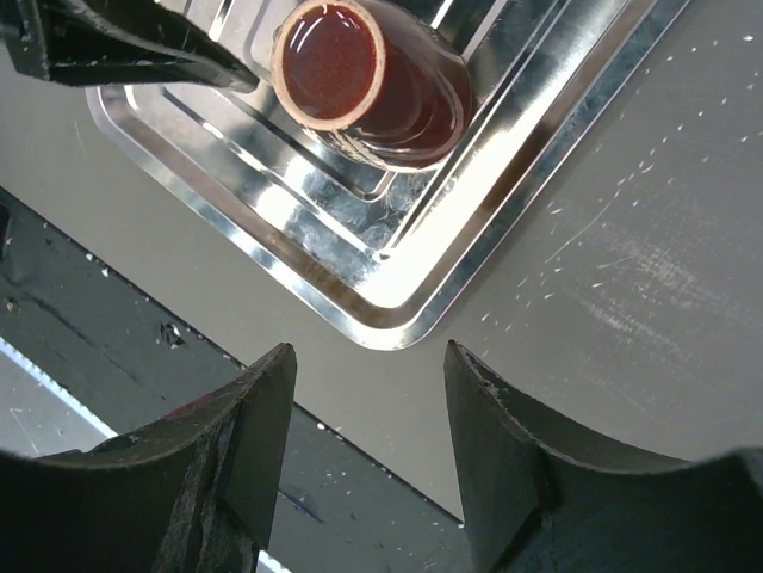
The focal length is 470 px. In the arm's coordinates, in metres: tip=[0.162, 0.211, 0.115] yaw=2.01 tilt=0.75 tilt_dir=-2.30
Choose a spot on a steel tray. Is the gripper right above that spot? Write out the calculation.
Steel tray: at (377, 247)
Going straight down, the gripper lands at: (435, 297)
Gap right in the picture ≈ -0.035 m
Gap up in the picture ≈ 0.022 m
Picture right, in the arm's axes = (cos(yaw), sin(yaw)) = (cos(2.01), sin(2.01)) = (-0.425, 0.905)
Picture up, in the arm's axes = (-sin(yaw), cos(yaw)) = (-0.905, -0.425)
Move = gap right * picture right + gap up * picture up = -0.035 * (-0.425, 0.905) + 0.022 * (-0.905, -0.425) = (-0.005, -0.041) m
New position = tip + move = (0.162, 0.211) + (-0.005, -0.041) = (0.157, 0.170) m
Length of the move = sqrt((-0.005)^2 + (-0.041)^2) = 0.041 m
Lined up (within 0.02 m)? 0.041 >= 0.02, so no
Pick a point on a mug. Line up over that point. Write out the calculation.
Mug: at (370, 78)
Going straight down, the gripper lands at: (435, 297)
Gap right in the picture ≈ -0.007 m
Gap up in the picture ≈ 0.086 m
Picture right, in the arm's axes = (cos(yaw), sin(yaw)) = (cos(2.01), sin(2.01)) = (-0.425, 0.905)
Picture up, in the arm's axes = (-sin(yaw), cos(yaw)) = (-0.905, -0.425)
Move = gap right * picture right + gap up * picture up = -0.007 * (-0.425, 0.905) + 0.086 * (-0.905, -0.425) = (-0.075, -0.043) m
New position = tip + move = (0.162, 0.211) + (-0.075, -0.043) = (0.087, 0.168) m
Length of the move = sqrt((-0.075)^2 + (-0.043)^2) = 0.086 m
Lined up to begin with (within 0.02 m)? 0.086 >= 0.02, so no
